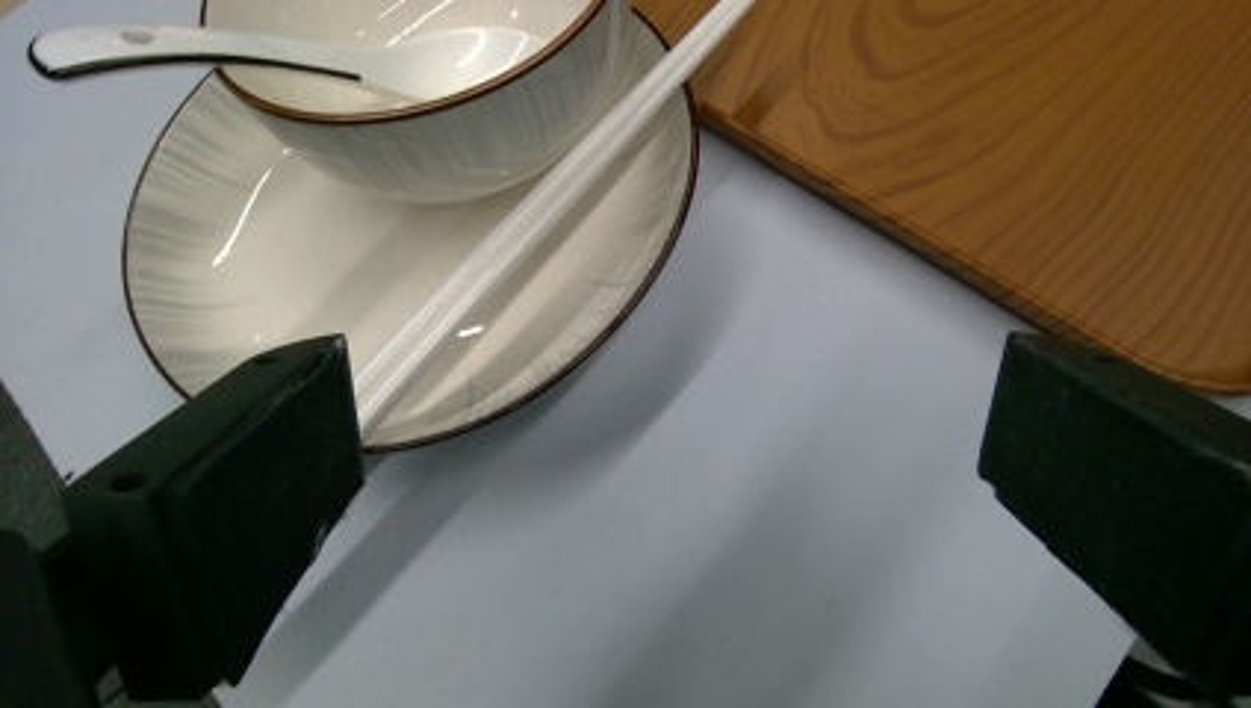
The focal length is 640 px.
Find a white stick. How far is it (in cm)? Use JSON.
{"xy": [393, 373], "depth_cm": 19.4}
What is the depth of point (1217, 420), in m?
0.07
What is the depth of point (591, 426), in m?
0.19
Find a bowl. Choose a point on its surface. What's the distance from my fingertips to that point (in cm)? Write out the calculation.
Where the fingertips would meet: pixel (679, 396), depth ~ 11.4 cm
Bowl: pixel (435, 151), depth ~ 15.5 cm
Forward = object depth - fingertip depth = 15.5 - 11.4 = 4.1 cm
Right of the fingertips ~ -5.6 cm
Down from the fingertips ~ -5.6 cm
Straight-line distance = sqrt(forward**2 + right**2 + down**2) = sqrt(4.1**2 + (-5.6)**2 + (-5.6)**2) = 8.9 cm
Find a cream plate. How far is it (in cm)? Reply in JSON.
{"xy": [275, 258], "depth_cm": 21.8}
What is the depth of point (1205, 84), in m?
0.20
